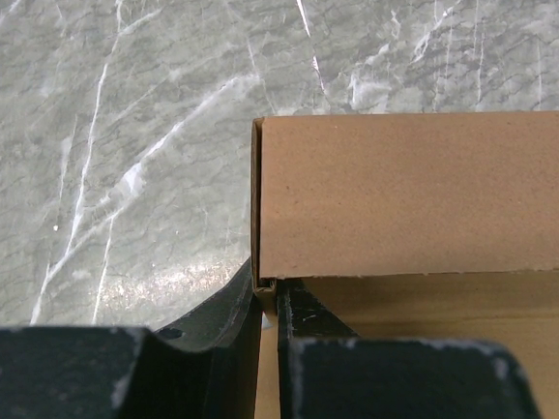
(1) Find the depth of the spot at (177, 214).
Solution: 20.0 cm or so.
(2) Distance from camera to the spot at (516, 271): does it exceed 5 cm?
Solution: yes
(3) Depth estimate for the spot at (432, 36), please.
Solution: That's 22.4 cm.
